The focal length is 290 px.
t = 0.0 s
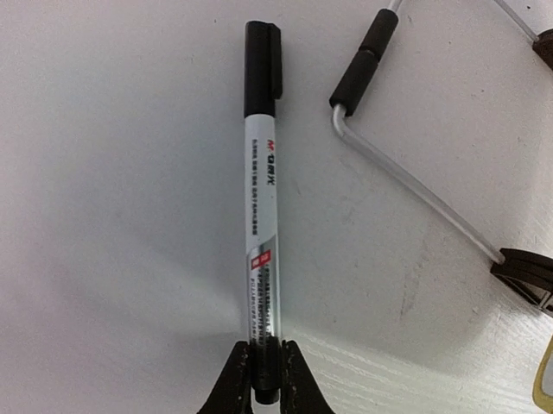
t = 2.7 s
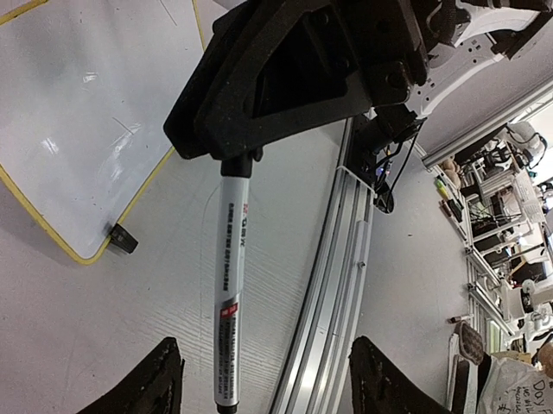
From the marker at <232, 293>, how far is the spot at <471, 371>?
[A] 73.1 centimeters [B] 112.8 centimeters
A
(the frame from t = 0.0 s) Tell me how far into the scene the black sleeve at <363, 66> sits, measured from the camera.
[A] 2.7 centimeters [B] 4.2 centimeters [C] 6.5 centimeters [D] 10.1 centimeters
D
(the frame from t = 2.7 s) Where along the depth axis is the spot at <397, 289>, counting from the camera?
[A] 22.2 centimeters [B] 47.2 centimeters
B
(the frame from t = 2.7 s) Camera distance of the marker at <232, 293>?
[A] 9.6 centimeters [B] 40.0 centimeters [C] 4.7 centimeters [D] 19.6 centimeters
A
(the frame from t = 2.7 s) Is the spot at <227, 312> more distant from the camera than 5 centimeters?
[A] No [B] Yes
B
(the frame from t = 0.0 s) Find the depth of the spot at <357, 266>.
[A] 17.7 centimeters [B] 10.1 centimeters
B
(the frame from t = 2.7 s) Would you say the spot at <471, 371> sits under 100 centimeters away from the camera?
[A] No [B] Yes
B
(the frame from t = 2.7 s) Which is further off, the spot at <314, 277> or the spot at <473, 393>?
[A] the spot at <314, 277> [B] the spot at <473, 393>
B
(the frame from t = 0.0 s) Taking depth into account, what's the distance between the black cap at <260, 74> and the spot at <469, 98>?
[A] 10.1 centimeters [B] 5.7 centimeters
A
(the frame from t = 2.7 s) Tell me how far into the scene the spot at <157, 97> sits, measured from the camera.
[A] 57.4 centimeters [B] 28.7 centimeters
B
